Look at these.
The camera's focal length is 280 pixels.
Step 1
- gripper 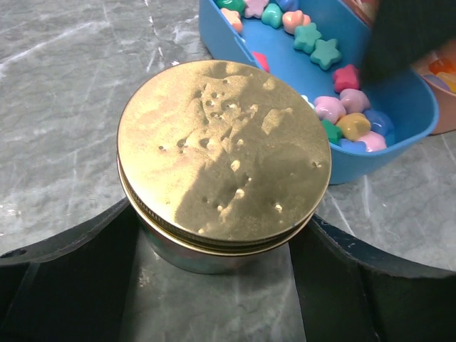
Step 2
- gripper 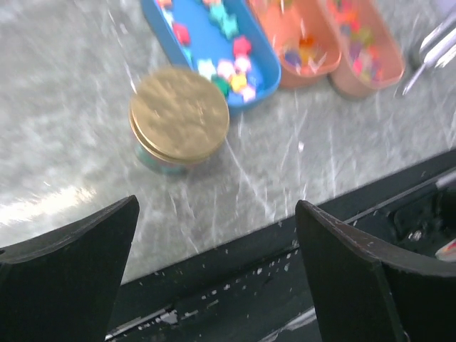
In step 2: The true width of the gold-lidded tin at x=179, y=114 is 8.4 cm.
